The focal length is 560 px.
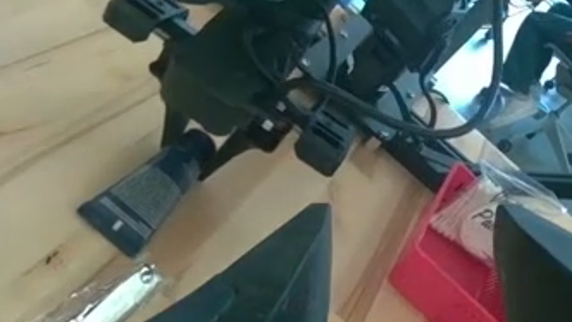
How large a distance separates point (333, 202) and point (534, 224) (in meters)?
0.409

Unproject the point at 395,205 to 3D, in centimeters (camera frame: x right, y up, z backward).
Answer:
(10.8, -4.4, -53.8)

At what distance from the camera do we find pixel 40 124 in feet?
1.310

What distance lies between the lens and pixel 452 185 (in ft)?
1.739

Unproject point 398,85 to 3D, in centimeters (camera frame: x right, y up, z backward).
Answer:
(13.1, 8.7, -63.0)

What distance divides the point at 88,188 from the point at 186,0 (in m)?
0.171

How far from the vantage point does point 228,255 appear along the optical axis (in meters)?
0.410

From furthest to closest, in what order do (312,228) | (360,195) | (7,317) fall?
1. (360,195)
2. (7,317)
3. (312,228)

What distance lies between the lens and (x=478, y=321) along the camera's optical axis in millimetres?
436

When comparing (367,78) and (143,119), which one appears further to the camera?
(367,78)

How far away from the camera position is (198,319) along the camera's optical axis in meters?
0.064

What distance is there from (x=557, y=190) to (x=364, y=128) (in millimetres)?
203

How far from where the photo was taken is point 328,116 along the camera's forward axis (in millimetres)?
387

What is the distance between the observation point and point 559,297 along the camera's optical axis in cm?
7.4

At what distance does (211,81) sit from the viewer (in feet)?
1.030

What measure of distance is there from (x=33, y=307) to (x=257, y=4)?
0.667 feet

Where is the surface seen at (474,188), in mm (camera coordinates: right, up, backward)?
(178, -26, -508)

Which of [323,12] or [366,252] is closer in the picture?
[323,12]

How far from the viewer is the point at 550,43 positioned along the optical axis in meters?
1.835

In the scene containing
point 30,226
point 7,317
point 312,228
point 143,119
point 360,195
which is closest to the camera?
point 312,228

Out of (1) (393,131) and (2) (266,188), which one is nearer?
(2) (266,188)

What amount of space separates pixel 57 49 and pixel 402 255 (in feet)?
1.032

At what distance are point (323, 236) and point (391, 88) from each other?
1.792ft
